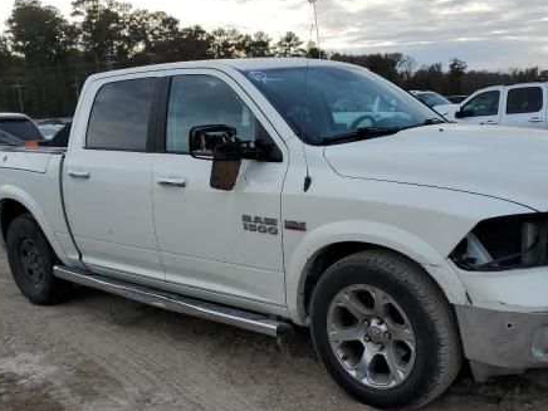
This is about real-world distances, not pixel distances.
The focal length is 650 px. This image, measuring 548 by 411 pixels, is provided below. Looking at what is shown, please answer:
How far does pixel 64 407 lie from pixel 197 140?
5.96ft

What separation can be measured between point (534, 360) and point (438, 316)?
1.61ft

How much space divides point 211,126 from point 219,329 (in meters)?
1.82

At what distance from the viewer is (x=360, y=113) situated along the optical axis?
4.30 metres

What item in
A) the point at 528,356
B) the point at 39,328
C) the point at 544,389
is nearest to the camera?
the point at 528,356

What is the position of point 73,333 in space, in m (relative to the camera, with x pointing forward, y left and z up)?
(5.30, 1.61, -1.03)

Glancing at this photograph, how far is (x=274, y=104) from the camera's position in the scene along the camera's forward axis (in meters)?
3.99

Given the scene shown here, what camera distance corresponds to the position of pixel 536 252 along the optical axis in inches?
120

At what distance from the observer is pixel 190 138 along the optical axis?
4034 millimetres

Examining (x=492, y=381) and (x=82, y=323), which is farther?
(x=82, y=323)

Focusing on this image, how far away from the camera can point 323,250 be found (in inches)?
145

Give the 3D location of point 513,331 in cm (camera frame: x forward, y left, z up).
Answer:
(295, -111, -58)

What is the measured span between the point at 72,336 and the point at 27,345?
0.34 metres

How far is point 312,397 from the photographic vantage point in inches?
151

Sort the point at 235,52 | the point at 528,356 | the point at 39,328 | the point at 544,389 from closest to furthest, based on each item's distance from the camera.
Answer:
the point at 528,356 → the point at 544,389 → the point at 39,328 → the point at 235,52

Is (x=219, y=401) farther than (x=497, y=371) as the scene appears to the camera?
Yes

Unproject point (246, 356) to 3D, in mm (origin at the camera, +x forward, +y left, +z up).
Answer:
(4533, 189, -1054)

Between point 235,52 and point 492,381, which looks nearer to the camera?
point 492,381

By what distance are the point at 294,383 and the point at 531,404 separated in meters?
1.40

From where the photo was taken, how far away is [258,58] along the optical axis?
15.5 ft

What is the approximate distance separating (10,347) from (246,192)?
2.49 m

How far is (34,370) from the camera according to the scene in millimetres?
4606

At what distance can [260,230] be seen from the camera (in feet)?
12.8
